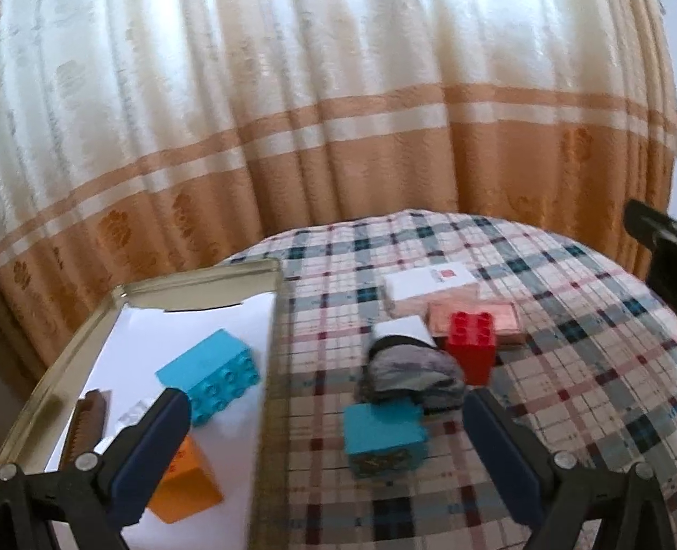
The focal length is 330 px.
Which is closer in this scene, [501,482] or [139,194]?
[501,482]

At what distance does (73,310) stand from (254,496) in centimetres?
88.6

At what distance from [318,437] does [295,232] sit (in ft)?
1.058

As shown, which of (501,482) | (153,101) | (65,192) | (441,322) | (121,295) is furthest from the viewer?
(65,192)

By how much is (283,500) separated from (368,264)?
0.269 meters

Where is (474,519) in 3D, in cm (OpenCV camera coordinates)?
(7.0, 12.0, 12.0)

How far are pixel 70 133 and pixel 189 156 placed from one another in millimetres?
259

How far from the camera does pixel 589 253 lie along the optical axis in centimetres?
29.0

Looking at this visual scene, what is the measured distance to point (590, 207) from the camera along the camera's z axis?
54.8 cm

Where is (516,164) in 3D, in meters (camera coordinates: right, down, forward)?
(0.338, -0.213, 0.536)

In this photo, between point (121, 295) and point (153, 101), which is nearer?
point (121, 295)

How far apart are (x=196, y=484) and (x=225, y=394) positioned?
3.15 inches

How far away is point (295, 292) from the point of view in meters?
0.343

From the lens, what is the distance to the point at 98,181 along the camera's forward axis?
49.4 cm

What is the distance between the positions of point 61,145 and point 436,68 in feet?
2.135

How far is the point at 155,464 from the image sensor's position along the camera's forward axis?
0.071 metres

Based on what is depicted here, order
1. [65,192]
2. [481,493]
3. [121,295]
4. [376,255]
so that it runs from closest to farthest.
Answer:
[481,493], [121,295], [376,255], [65,192]

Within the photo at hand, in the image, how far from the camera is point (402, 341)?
0.612 feet

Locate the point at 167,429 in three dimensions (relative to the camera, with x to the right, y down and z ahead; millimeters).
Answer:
(-51, 46, 81)

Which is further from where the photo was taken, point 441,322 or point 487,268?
point 487,268

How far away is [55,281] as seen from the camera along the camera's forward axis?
625 millimetres

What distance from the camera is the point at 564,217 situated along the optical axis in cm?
59.8

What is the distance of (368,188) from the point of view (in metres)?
0.492
